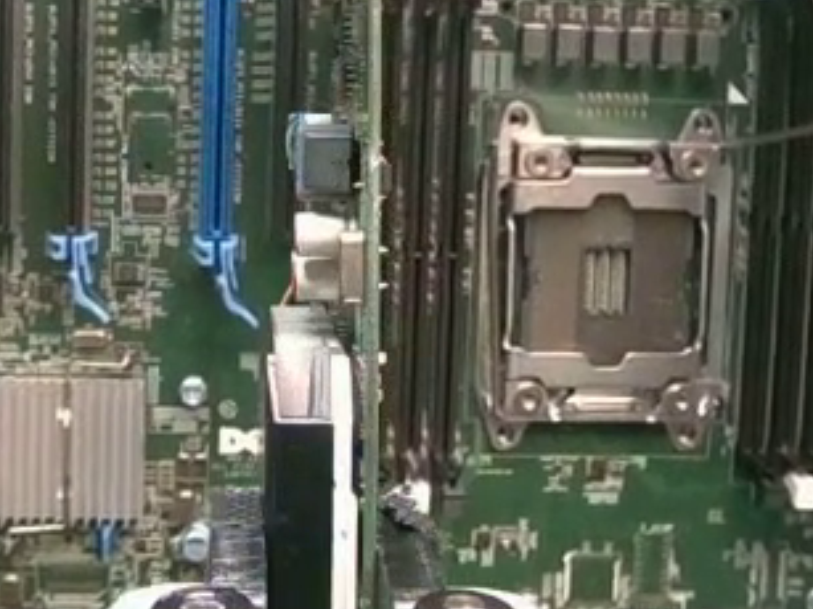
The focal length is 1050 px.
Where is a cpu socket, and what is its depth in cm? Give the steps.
Location: (605, 239)
Endpoints: (603, 421), (607, 137)
Size in the image = sqrt((607 - 603)^2 + (421 - 137)^2) = 284 px
Actual size: about 8.4 cm
Depth = focal length * actual size / size in the image = 1050 * 8.4 / 284 = 31.1 cm
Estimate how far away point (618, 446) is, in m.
0.314
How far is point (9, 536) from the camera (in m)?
0.300
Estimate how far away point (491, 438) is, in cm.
31.0
